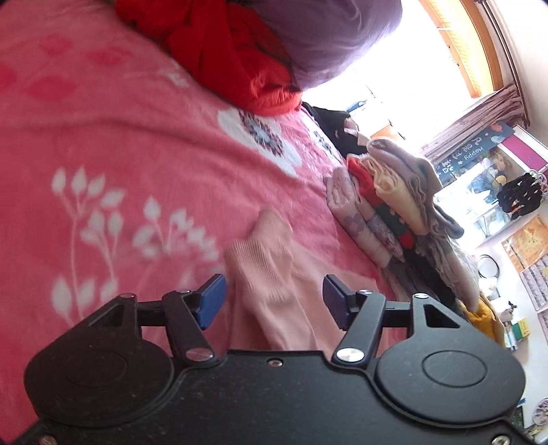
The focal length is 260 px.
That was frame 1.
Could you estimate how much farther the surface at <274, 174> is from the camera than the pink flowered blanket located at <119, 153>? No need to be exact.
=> 191mm
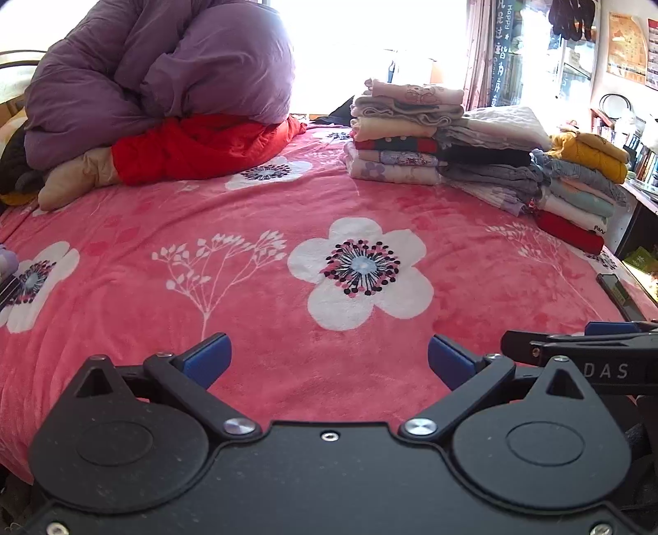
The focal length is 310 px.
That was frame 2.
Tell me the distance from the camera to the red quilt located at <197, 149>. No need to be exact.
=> 605mm
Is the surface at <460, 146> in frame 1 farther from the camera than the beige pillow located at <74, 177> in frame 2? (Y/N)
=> Y
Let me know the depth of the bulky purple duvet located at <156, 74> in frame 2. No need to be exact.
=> 533mm
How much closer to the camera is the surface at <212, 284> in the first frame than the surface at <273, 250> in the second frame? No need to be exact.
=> 319mm
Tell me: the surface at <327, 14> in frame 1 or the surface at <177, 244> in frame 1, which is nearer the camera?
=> the surface at <177, 244> in frame 1
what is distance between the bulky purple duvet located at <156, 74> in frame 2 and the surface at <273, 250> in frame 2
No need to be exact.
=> 549mm
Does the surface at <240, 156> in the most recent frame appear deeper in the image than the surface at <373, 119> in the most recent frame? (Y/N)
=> Y
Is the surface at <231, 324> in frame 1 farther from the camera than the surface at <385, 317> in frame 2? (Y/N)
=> N
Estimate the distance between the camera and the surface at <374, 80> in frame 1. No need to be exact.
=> 2650mm
